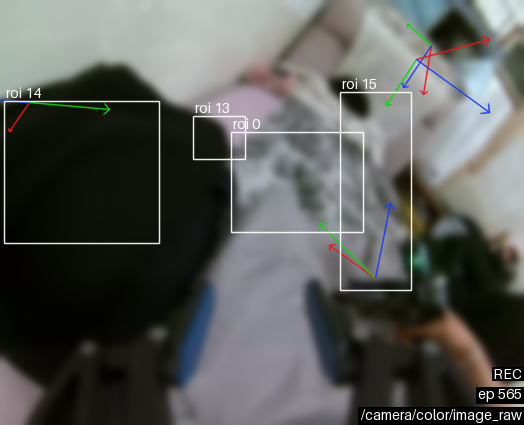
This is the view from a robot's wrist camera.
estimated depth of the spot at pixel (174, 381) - 2 inches
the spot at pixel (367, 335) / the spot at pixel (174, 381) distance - 3 inches
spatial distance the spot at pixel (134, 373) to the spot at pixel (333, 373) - 3 inches
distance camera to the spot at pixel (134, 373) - 2 inches
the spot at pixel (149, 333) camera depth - 3 inches
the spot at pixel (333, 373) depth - 2 inches
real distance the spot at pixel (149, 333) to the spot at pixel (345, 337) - 3 inches
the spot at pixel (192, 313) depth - 3 inches
